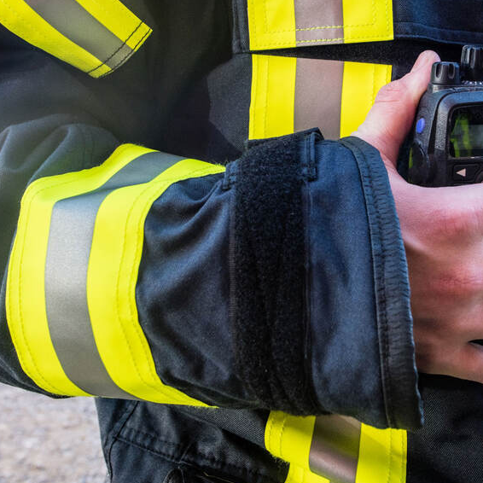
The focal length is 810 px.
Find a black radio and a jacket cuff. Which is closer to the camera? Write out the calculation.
Black radio: pixel (481, 127), depth ≈ 41.3 cm
Jacket cuff: pixel (321, 282), depth ≈ 37.0 cm
Depths: 37.0 < 41.3
Closer to the camera: jacket cuff
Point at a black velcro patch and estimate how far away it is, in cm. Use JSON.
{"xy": [271, 271], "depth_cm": 37.0}
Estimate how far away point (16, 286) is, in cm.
40.1
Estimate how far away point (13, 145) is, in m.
0.422
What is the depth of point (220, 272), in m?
0.375
